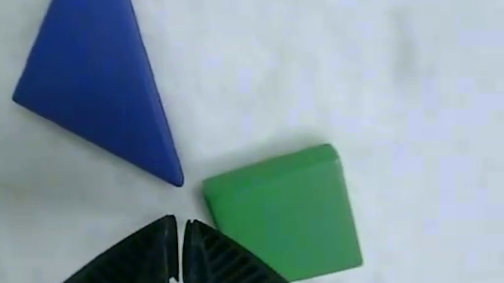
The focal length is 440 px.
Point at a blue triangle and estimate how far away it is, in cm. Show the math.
Position in the image: (95, 74)
Opposite edges: (13, 96), (147, 56)
Span in pixels = sqrt((147 - 13)**2 + (96 - 56)**2) = 140 px
True span ~ 3.4 cm
Distance = focal length * true span / span in pixels = 440 * 3.4 / 140 = 10.7 cm
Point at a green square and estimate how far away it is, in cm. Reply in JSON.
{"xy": [286, 212], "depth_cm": 11.5}
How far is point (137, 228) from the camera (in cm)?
12.9
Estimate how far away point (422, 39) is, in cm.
10.4
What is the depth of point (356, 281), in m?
0.132
